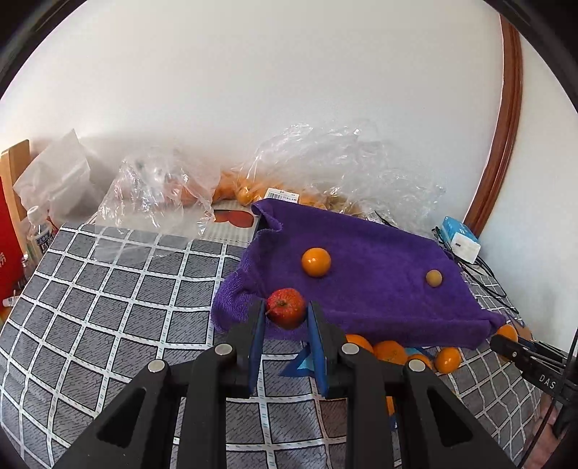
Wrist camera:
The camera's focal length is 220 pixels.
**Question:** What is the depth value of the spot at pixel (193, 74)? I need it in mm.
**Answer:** About 312 mm.

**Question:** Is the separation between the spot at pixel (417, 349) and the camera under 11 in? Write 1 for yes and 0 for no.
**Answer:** 1

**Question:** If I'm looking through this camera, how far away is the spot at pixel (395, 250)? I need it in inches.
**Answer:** 13.9 in.

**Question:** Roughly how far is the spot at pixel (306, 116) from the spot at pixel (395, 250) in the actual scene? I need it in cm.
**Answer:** Somewhere around 31.1 cm.

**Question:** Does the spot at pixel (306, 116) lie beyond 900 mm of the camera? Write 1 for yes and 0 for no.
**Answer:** 0

